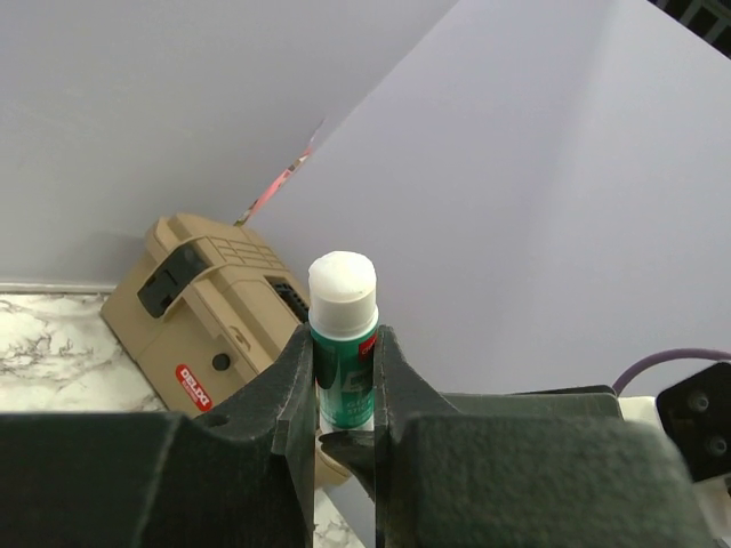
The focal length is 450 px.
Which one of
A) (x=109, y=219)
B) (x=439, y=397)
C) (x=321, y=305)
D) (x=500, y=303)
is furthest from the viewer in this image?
(x=500, y=303)

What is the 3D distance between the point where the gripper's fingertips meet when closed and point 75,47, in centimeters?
48.8

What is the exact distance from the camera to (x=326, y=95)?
78.7 centimetres

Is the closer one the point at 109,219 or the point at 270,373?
the point at 270,373

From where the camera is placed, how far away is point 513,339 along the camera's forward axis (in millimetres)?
758

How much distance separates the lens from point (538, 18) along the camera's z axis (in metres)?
0.768

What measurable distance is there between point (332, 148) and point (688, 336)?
26.95 inches

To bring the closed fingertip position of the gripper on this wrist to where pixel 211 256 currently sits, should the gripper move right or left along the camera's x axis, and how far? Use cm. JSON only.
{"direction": "left", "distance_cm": 21.4}

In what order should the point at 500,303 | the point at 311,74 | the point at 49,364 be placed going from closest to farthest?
the point at 49,364, the point at 311,74, the point at 500,303

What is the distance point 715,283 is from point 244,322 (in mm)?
703

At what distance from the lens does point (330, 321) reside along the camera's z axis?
120mm

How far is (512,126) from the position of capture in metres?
0.773

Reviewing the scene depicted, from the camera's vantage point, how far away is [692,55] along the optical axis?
27.51 inches

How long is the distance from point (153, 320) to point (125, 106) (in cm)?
29.0

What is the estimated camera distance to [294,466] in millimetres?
74

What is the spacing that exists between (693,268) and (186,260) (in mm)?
756

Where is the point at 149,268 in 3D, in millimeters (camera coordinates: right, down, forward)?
(-317, -15, 641)

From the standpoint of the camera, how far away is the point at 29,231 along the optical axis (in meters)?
0.575

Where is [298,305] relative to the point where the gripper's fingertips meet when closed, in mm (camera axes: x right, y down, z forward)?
(-110, 24, 590)

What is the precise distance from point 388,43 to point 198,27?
379mm

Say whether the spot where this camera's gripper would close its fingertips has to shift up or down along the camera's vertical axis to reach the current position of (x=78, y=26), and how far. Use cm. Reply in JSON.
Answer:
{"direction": "up", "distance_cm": 26.8}

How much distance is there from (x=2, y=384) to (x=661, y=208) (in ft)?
3.045

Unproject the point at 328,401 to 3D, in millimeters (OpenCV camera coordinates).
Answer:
(-13, 38, 141)

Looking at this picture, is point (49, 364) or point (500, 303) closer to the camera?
point (49, 364)

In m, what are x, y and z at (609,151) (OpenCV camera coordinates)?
(0.393, -0.210, 0.728)

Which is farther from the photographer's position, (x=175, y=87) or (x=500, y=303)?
(x=500, y=303)

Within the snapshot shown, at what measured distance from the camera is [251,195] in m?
0.873
